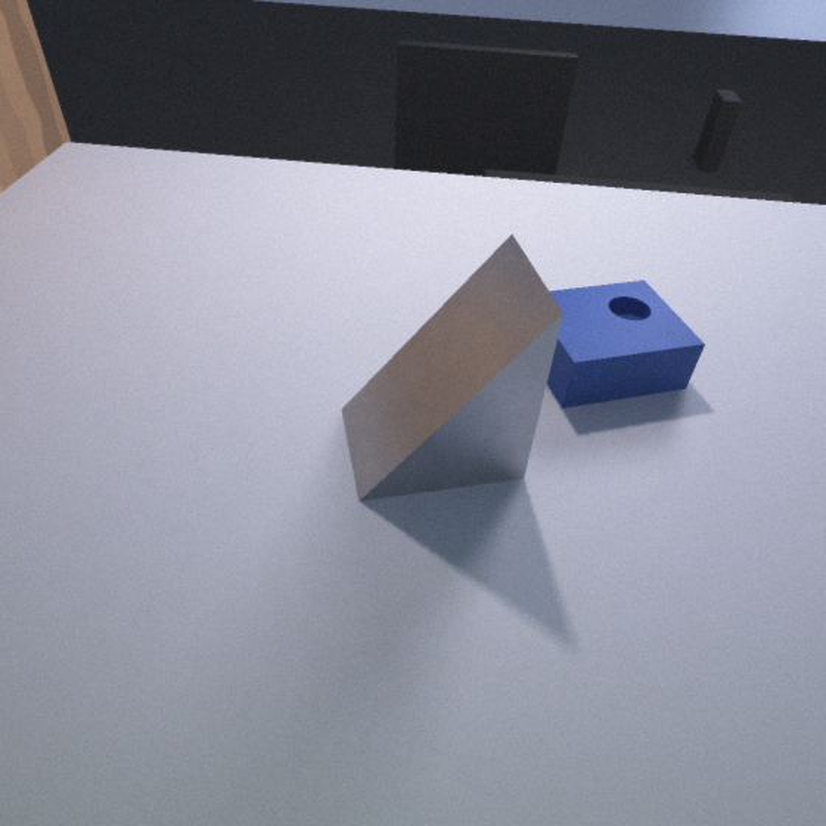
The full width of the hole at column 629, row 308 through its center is 3.9 cm.
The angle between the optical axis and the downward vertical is 47°.
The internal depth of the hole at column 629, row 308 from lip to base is 1.5 cm.
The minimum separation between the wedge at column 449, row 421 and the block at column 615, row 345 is 6.0 cm.
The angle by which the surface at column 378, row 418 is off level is 50°.
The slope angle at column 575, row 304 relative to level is 0°.
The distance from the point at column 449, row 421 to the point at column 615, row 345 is 19.8 cm.
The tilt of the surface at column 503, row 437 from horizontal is 90°.
